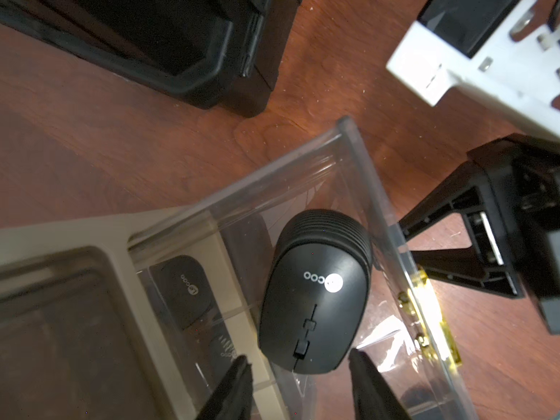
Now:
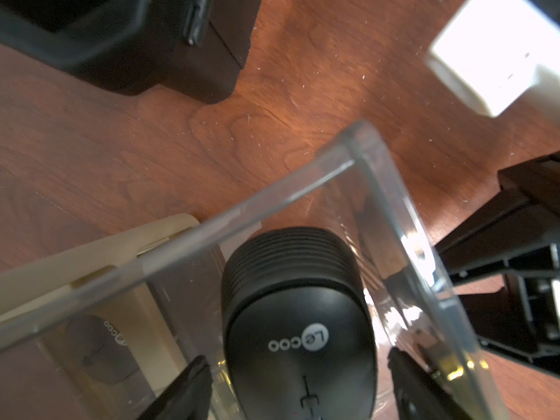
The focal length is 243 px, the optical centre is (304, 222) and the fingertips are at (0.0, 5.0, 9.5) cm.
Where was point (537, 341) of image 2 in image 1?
[483, 267]
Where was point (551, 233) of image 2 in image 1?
[473, 178]
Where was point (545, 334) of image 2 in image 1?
[487, 260]
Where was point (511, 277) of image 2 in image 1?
[462, 219]
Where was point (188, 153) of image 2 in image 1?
[232, 155]
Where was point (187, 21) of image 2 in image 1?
[242, 64]
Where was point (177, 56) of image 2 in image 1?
[234, 85]
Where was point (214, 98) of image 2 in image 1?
[252, 113]
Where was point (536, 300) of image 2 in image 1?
[480, 236]
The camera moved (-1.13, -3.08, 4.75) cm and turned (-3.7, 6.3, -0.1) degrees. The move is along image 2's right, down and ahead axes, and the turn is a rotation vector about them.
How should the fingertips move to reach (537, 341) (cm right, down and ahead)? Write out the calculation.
Same point in image 1: (483, 267)
Lens distortion: small
With the camera's turn undone = (483, 267) rotated by (3.7, -6.3, 0.1) degrees = (443, 249)
Parallax in x = 443 - 537 = -94 px
Pixels from centre = 443 - 304 = 139 px
Depth = (focal length * move right - pixels from centre * move ahead) / parallax = (243 * (-1.13) - 139 * 4.75) / (-94) = (-274.59 - 660.25) / (-94) = -934.84 / (-94) = 9.9 cm
Right of the camera ~ 9.6 cm
Down from the camera ~ 4.6 cm
Offset = (right, down, depth) - fingertips = (9.6, 4.6, 9.9) - (0.0, 5.0, 9.5) = (9.6, -0.4, 0.4) cm
Between the fingers? no
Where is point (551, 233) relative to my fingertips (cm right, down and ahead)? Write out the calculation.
Same point in image 1: (473, 178)
Lens distortion: small
With the camera's turn undone = (473, 178) rotated by (3.7, -6.3, 0.1) degrees = (438, 165)
Parallax in x = 438 - 551 = -113 px
Pixels from centre = 438 - 304 = 134 px
Depth = (focal length * move right - pixels from centre * move ahead) / parallax = (243 * (-1.13) - 134 * 4.75) / (-113) = (-274.59 - 636.5) / (-113) = -911.09 / (-113) = 8.1 cm
Right of the camera = (x - centre x) * depth / focal length = (551 - 304) * 8.1 / 243 = 8.2 cm
Down from the camera = (y - centre y) * depth / focal length = (233 - 222) * 8.1 / 243 = 0.4 cm
Offset = (right, down, depth) - fingertips = (8.2, 0.4, 8.1) - (0.0, 5.0, 9.5) = (8.2, -4.6, -1.4) cm
Between the fingers? no
